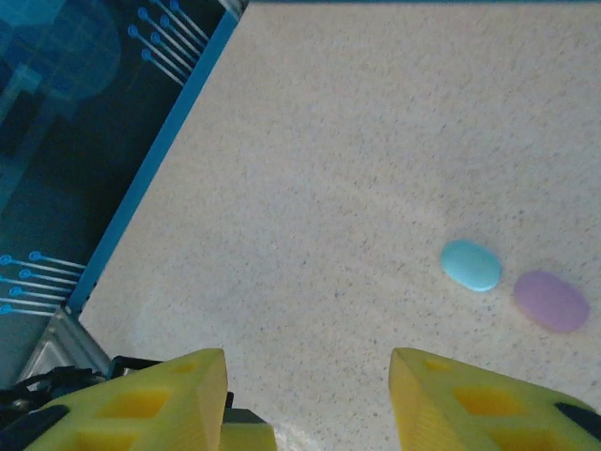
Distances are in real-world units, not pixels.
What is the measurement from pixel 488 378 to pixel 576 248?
35.5 centimetres

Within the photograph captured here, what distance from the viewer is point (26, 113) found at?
0.59m

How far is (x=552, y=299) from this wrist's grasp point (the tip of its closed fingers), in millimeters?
320

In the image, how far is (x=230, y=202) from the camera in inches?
23.16

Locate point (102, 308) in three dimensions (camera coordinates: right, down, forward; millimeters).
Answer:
(-363, 145, 666)

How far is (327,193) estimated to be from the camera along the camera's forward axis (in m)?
0.50

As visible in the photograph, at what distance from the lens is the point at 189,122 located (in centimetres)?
70.9

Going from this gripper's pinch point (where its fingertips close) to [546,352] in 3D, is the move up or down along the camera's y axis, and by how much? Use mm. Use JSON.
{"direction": "down", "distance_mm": 79}

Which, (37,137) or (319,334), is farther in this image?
(37,137)

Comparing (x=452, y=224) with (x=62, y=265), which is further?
(x=62, y=265)

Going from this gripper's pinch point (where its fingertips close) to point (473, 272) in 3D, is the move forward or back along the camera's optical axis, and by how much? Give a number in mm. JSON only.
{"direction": "forward", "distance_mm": 268}

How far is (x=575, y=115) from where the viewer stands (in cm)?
38.2

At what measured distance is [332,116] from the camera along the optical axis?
539 mm

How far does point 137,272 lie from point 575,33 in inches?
27.85

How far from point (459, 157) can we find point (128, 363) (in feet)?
1.30

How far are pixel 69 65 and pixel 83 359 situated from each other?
504 millimetres

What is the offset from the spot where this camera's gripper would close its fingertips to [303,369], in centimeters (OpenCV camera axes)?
(0.1, 13.5, 35.0)

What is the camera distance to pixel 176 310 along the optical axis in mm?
575

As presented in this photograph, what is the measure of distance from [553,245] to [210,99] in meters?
0.60

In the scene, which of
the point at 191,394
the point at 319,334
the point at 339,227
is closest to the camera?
the point at 191,394

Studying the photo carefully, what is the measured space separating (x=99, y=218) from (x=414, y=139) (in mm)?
617

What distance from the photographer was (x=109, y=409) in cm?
6.6

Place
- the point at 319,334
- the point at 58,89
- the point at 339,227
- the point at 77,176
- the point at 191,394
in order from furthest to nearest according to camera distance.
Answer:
1. the point at 77,176
2. the point at 58,89
3. the point at 339,227
4. the point at 319,334
5. the point at 191,394

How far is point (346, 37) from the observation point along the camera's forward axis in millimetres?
574

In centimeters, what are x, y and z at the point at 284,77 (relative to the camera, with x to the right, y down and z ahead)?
(-3.0, -25.5, 61.6)

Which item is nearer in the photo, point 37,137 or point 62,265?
point 37,137

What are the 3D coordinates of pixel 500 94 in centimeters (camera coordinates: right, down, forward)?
(23.3, -15.8, 42.7)
